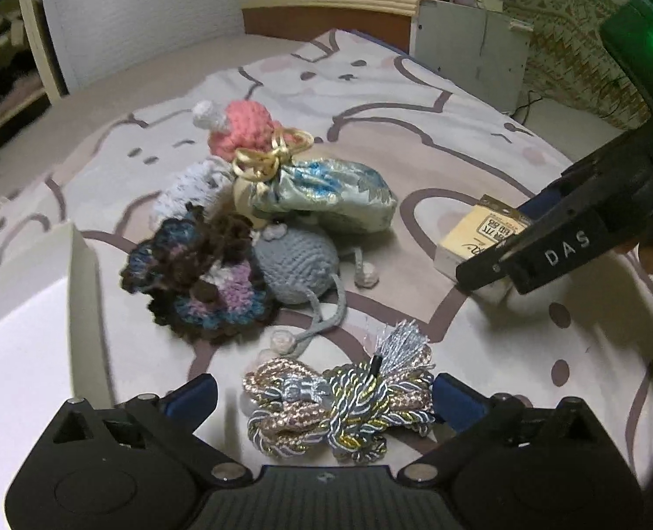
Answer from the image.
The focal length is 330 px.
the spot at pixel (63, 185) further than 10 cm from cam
Yes
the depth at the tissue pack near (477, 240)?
19.2 cm
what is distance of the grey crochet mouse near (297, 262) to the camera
17.6 cm
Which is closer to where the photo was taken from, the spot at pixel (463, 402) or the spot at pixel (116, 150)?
The spot at pixel (463, 402)
